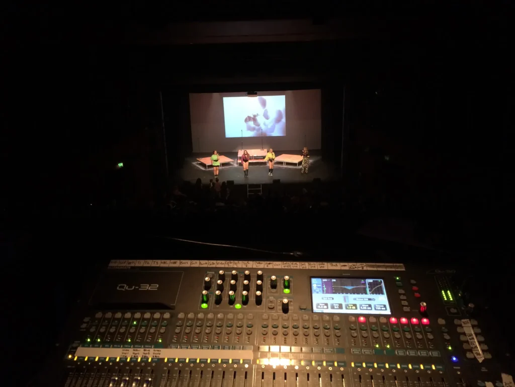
depth from camera for the touchscreen display at (349, 296)
Answer in inches. Round it. Leave out the unit.
=> 43
What is the true length of the touchscreen display at (349, 296), not its size in pixels (inches)? Round it. Leave out the unit.
=> 6
